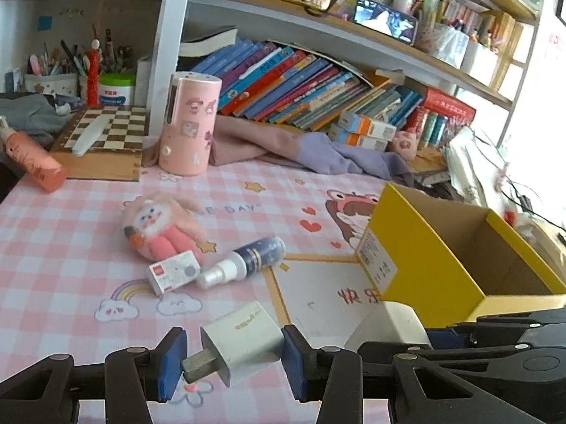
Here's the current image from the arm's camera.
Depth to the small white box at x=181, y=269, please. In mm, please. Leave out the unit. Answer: 351
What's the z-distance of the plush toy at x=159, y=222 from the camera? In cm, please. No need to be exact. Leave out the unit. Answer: 37
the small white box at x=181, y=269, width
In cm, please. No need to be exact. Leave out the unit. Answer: 3
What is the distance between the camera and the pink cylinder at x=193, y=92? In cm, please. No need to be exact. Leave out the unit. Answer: 48
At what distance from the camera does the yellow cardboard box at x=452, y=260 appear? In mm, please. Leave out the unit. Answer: 295
